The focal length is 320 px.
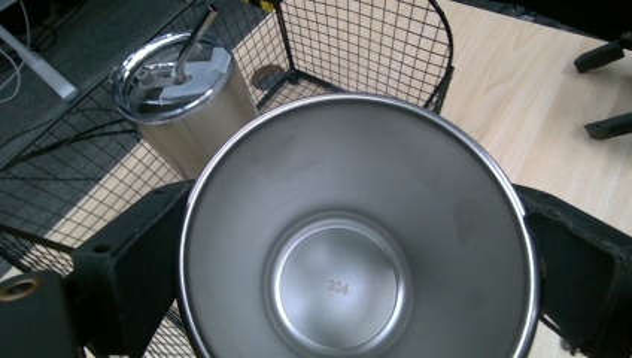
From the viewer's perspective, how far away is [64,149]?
1.306 meters

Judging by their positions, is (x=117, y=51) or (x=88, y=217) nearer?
(x=88, y=217)

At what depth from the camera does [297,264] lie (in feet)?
0.361

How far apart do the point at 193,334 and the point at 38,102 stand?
1.886 metres

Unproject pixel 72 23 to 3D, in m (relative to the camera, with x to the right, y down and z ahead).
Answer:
(-1.297, -0.830, 1.707)

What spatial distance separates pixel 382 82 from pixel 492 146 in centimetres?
15.4

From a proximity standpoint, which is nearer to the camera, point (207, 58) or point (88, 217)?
point (207, 58)

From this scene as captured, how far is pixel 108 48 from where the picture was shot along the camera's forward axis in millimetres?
1569

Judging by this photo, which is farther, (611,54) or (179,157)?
(611,54)

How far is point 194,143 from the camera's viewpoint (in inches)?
8.90

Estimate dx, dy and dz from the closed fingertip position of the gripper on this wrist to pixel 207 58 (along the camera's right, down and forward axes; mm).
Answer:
(-85, -91, 111)

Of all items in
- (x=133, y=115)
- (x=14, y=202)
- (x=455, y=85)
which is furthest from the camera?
(x=14, y=202)

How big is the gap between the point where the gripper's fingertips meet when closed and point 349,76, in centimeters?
35.0

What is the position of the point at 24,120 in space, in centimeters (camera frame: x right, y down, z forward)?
(-128.0, -26.0, 141.0)

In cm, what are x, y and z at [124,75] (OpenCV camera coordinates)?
(-13.8, -7.5, 23.1)

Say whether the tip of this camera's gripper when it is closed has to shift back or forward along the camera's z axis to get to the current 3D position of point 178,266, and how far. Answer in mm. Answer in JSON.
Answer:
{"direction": "back", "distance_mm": 35}

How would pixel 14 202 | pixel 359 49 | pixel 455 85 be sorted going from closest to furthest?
pixel 455 85, pixel 359 49, pixel 14 202

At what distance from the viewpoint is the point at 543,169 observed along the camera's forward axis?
1.108 ft

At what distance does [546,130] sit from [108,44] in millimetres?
1880

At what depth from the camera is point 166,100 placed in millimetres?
215

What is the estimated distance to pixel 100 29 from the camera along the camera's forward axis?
1.650 metres

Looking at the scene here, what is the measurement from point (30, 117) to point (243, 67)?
4.922 feet

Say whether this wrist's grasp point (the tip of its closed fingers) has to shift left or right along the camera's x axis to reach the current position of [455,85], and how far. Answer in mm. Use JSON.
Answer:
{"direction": "right", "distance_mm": 164}

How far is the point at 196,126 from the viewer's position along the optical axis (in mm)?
213

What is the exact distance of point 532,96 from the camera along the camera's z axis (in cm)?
38.1

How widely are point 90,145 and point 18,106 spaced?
1.667 feet

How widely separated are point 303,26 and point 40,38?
1.922 metres
